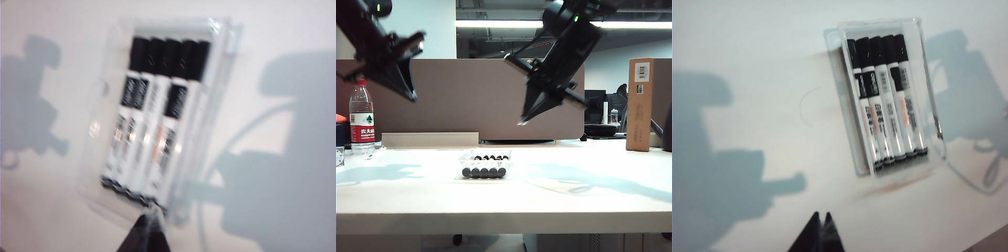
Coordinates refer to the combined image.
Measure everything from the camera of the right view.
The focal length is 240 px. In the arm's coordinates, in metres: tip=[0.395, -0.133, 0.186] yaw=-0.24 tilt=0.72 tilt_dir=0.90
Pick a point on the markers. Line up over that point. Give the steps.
Markers: pixel (885, 99)
Going straight down, the gripper lands at: (781, 183)
Gap right in the picture ≈ 0.103 m
Gap up in the picture ≈ 0.090 m
Picture right, in the arm's axes = (cos(yaw), sin(yaw)) = (cos(-0.24), sin(-0.24)) = (0.971, -0.238)
Picture up, in the arm's axes = (-sin(yaw), cos(yaw)) = (0.238, 0.971)
Move = gap right × picture right + gap up × picture up = 0.103 × (0.971, -0.238) + 0.090 × (0.238, 0.971) = (0.121, 0.063) m
New position = tip + move = (0.395, -0.133) + (0.121, 0.063) = (0.516, -0.070) m
Distance to move = √(0.121² + 0.063²) = 0.136 m
Lined up already (within 0.02 m)? 0.136 ≥ 0.02, so no
